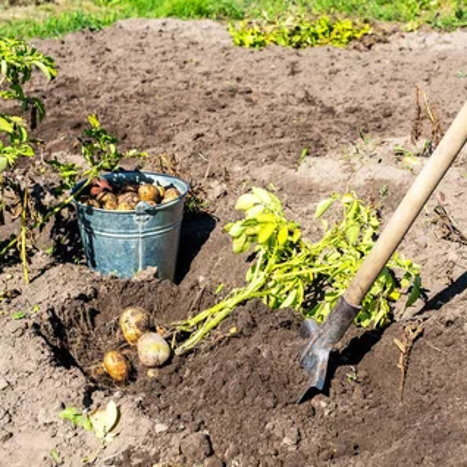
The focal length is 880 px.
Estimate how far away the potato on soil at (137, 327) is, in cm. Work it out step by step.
Opposite edges: (134, 306), (134, 344)
Actual size ≈ 14.1 cm
Size in the image = 344 - 306 = 38 px
Distance = focal length × actual size / size in the image = 880 × 14.1 / 38 = 326.5 cm
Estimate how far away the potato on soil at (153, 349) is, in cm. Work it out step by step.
Opposite edges: (153, 331), (153, 368)
Actual size ≈ 12.8 cm
Size in the image = 368 - 331 = 37 px
Distance = focal length × actual size / size in the image = 880 × 12.8 / 37 = 304.4 cm
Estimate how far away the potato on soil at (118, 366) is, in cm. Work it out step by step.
Opposite edges: (116, 350), (116, 382)
Actual size ≈ 11.3 cm
Size in the image = 382 - 350 = 32 px
Distance = focal length × actual size / size in the image = 880 × 11.3 / 32 = 310.8 cm
